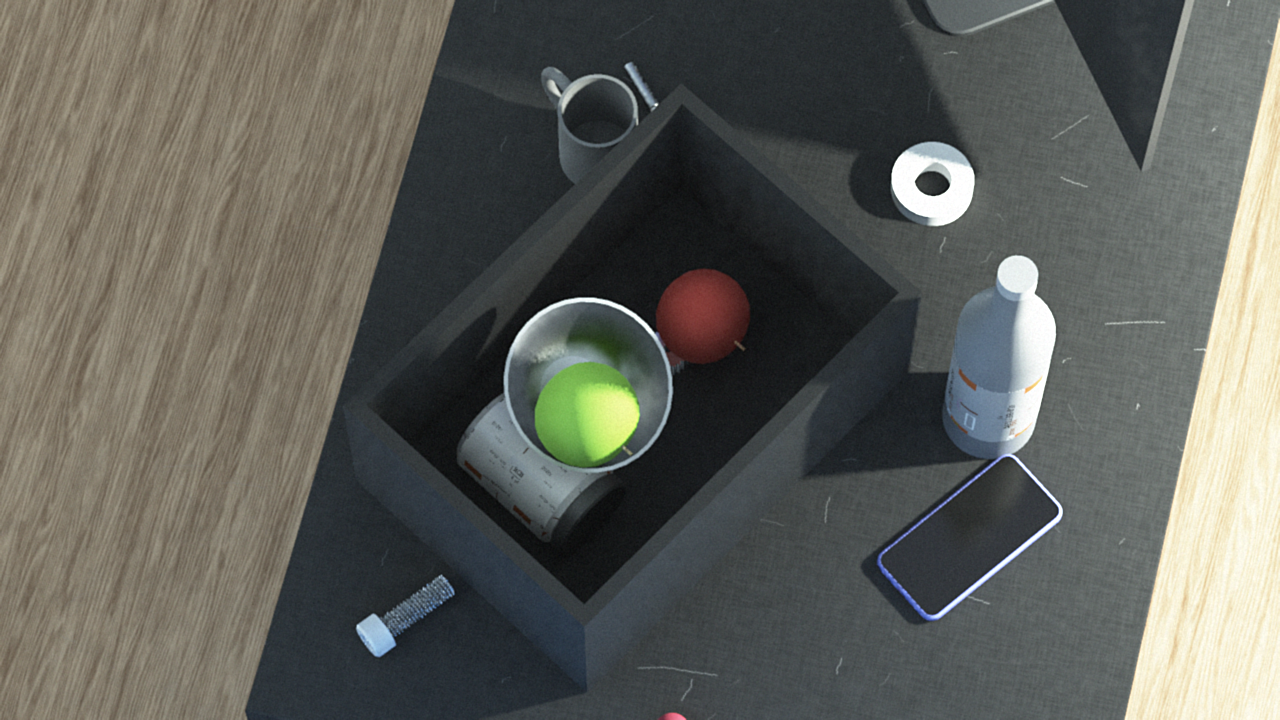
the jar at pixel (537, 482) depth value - 3.52m
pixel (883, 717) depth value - 3.54m
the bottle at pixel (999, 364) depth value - 3.43m
